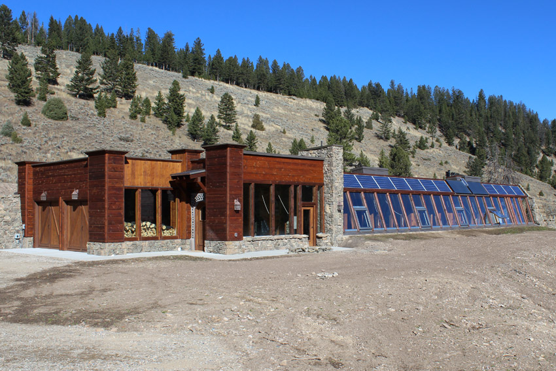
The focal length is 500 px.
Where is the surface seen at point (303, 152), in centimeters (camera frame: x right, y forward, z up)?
(121, 2412, 160)

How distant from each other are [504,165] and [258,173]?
49.1 meters

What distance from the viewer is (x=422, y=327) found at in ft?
30.0

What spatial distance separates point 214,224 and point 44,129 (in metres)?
33.7

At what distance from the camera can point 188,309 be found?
9.50 metres

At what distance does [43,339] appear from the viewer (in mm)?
7418

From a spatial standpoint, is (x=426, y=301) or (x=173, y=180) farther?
(x=173, y=180)

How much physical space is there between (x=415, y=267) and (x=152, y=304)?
830cm

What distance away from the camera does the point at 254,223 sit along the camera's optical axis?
20.2 metres

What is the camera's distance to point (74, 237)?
20.9 metres

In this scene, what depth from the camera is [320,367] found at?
698 centimetres

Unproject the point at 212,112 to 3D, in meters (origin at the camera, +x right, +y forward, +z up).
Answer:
(-9.31, 71.75, 10.47)

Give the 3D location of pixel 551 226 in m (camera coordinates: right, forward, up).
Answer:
(19.96, 36.59, -3.00)

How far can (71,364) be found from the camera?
634 cm

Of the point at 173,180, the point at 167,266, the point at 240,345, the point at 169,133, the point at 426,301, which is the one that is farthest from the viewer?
the point at 169,133

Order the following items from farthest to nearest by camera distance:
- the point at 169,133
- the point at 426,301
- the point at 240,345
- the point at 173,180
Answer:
the point at 169,133, the point at 173,180, the point at 426,301, the point at 240,345

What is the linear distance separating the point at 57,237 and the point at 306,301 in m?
15.2

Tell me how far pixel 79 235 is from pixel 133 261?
483 cm

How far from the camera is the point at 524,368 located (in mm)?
7602

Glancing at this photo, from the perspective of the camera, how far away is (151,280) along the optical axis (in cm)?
1276

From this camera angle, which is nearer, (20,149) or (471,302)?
(471,302)

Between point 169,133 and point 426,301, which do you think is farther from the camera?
point 169,133

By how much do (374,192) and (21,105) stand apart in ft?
135
